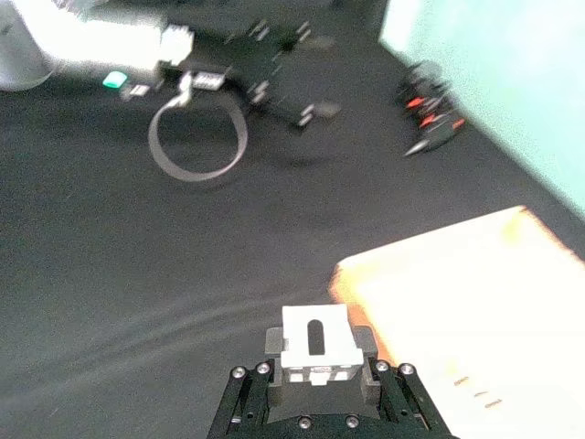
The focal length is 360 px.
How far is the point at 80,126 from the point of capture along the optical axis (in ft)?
1.294

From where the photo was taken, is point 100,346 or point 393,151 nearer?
point 100,346

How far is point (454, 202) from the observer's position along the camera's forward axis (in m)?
0.402

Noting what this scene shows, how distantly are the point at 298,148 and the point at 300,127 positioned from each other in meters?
0.115

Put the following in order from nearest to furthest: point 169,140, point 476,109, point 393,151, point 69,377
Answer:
point 69,377 < point 169,140 < point 393,151 < point 476,109

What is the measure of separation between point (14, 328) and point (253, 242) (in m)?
0.186

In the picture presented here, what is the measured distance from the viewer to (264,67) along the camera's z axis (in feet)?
0.987

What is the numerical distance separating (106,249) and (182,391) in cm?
13.7

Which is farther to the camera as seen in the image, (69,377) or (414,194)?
(414,194)

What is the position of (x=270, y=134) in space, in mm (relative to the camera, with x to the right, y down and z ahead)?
(-26, -102, 432)

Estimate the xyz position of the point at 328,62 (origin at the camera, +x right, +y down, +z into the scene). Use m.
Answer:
(0.059, -0.253, 0.576)

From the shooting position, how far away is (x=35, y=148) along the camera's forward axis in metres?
0.364

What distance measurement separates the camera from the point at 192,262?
11.94 inches

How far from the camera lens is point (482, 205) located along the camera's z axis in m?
0.405

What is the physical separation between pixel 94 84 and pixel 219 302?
13.53 inches

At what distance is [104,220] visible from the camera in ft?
1.045

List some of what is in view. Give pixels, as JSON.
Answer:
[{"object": "angle iron", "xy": [315, 339]}]

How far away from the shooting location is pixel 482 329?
0.298 metres
